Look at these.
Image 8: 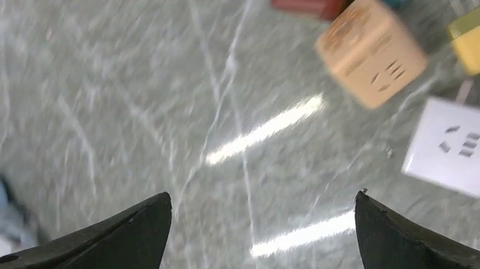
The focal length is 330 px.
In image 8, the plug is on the right.
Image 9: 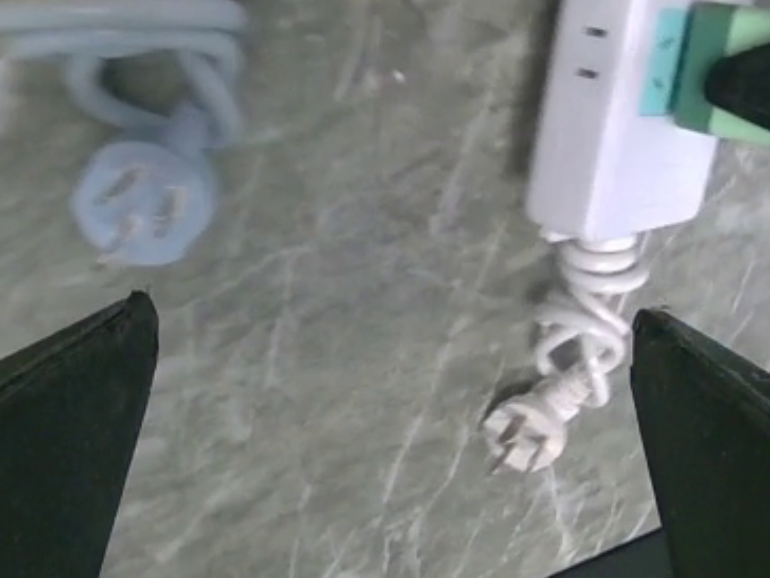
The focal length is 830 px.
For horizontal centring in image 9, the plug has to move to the right.
